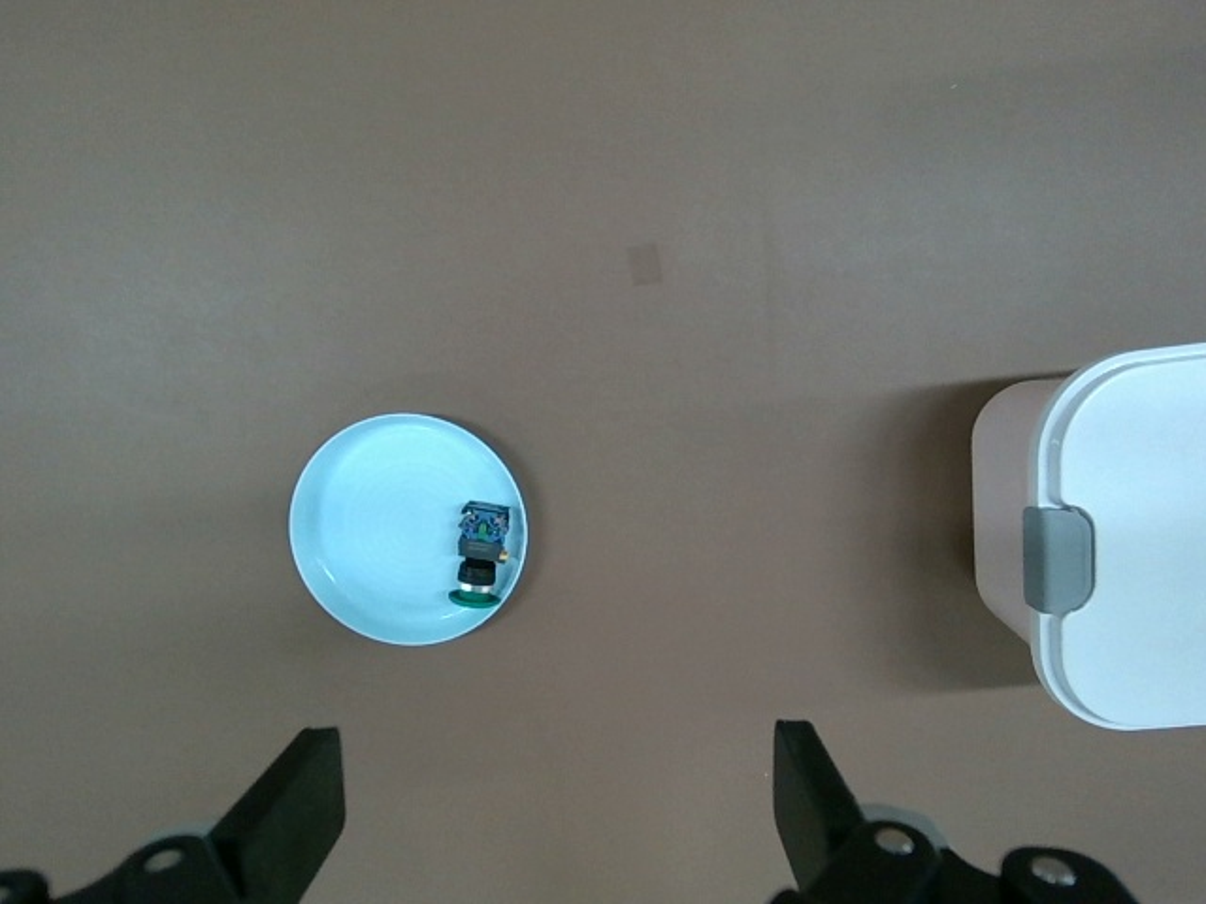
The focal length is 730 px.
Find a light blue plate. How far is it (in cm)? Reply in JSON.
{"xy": [383, 490], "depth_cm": 57.9}
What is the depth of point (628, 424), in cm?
57.7
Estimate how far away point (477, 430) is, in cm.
57.7
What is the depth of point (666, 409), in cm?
57.5
